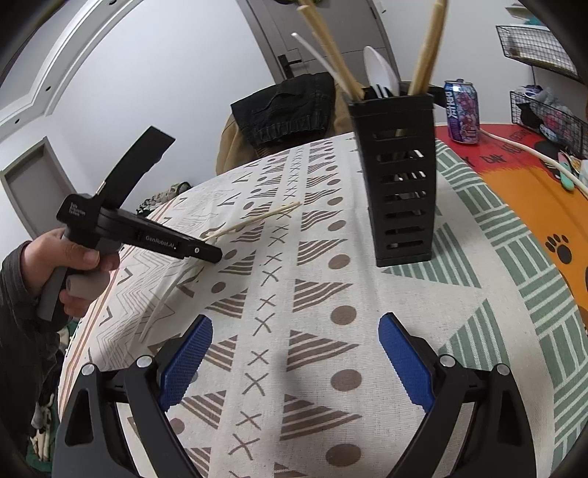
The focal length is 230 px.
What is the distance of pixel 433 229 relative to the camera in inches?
5.39

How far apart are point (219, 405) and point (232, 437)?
27 mm

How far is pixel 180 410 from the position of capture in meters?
0.128

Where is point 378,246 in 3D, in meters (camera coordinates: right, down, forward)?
(0.062, -0.005, 0.157)

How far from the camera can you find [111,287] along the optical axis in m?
0.322

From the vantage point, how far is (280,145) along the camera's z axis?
1.799ft

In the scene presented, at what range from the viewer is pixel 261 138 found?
52.8cm

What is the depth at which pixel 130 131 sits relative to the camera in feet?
4.611

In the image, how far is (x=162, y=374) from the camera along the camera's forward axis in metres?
0.064

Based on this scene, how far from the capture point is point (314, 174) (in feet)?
1.063

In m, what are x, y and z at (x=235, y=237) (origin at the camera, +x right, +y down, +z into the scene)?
(-0.072, -0.019, 0.273)

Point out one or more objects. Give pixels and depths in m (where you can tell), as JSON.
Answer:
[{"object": "white cable", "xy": [542, 156]}, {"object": "black slotted utensil holder", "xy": [399, 173], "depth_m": 0.114}, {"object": "orange mat", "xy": [533, 191]}, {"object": "drink can", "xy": [461, 110], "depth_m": 0.233}]

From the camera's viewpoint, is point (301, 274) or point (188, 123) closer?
point (301, 274)

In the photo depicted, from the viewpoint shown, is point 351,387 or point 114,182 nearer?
point 351,387

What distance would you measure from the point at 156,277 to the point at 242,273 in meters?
0.157

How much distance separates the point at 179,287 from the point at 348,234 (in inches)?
7.79

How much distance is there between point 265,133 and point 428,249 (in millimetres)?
510

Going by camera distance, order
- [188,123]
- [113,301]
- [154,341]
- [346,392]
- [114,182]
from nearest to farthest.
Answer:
[346,392]
[114,182]
[154,341]
[113,301]
[188,123]
